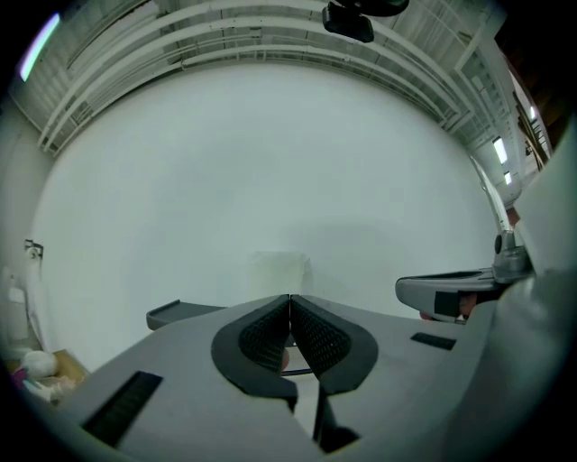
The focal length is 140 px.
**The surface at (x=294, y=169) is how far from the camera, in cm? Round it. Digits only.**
31

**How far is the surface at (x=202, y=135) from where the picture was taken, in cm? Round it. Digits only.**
32

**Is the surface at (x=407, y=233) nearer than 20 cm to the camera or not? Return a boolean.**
False

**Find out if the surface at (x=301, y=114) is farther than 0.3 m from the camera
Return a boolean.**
True

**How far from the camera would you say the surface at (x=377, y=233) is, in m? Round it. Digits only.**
0.29

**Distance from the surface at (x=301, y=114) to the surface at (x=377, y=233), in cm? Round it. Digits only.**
45

